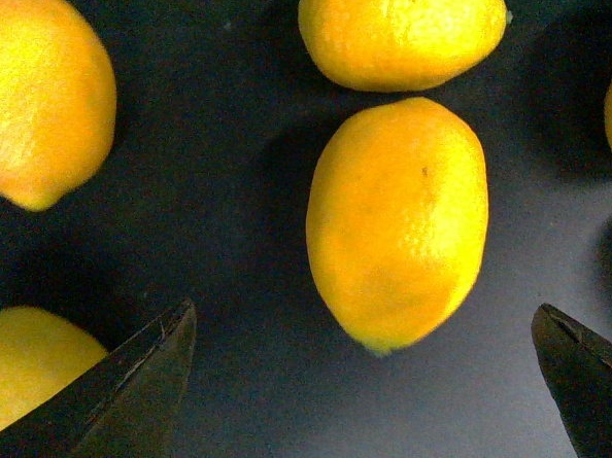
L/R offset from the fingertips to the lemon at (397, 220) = 1.2cm to the right
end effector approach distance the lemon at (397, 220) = 2.9cm
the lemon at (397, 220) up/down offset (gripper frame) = 1.1cm up
